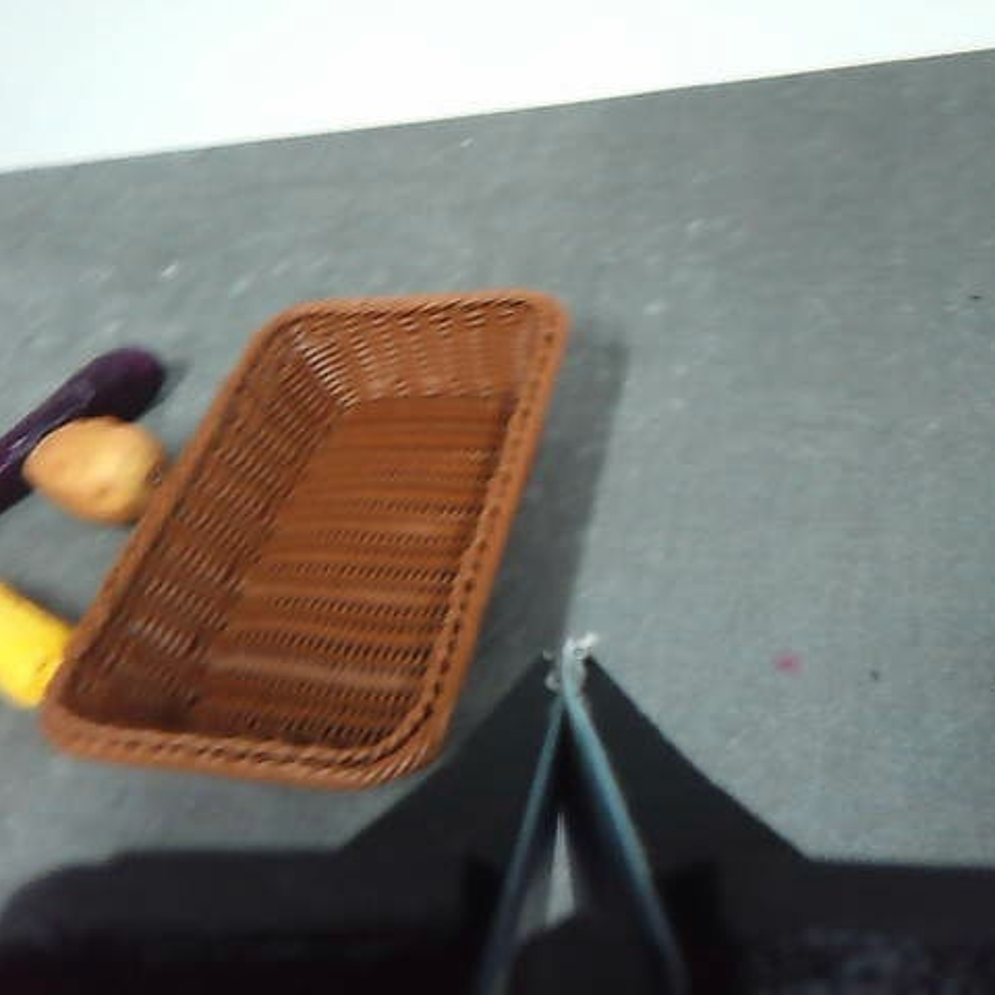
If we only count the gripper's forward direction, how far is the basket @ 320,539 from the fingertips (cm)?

34.6 cm.

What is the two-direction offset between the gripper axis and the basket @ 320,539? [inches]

Move the gripper 5.4 in to the left and 5.2 in down.

